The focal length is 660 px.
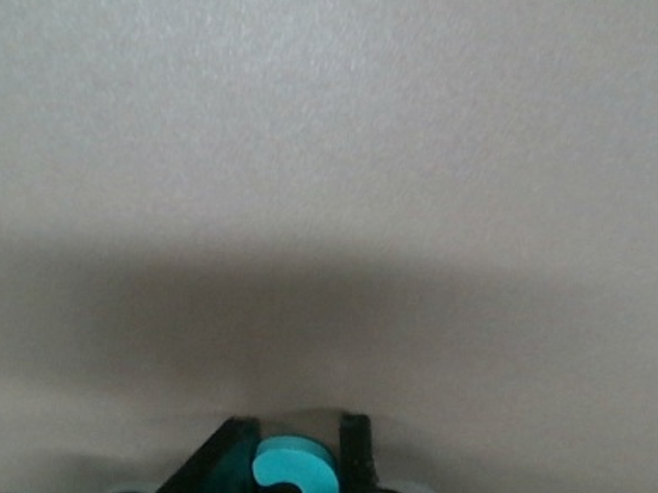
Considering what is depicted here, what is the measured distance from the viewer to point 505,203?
0.517ft

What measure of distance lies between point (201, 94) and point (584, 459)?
13.0cm

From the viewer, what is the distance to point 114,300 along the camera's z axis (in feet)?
0.49

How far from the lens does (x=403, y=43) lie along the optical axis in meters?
0.15

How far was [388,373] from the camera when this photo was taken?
16.0cm

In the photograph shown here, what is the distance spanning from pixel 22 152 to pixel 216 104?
0.143 feet

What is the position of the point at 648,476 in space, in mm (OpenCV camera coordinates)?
(82, 59, 172)

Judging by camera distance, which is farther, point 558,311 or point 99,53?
point 558,311

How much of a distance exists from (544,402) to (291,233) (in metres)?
0.08

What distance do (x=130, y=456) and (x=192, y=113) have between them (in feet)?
0.26

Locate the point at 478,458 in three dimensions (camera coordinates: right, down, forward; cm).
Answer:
(3.7, 5.2, 16.6)

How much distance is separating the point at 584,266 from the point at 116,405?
0.12 m

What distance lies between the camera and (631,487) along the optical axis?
0.563ft

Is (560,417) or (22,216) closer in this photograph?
(22,216)

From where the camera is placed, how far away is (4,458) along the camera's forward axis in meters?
0.15

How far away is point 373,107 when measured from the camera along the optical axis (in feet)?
0.49

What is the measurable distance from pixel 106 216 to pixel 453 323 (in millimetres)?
85

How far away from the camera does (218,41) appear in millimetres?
145

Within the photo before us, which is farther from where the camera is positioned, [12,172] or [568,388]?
[568,388]

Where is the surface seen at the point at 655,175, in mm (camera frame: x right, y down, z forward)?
(81, -18, 161)

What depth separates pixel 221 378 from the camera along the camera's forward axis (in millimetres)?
155
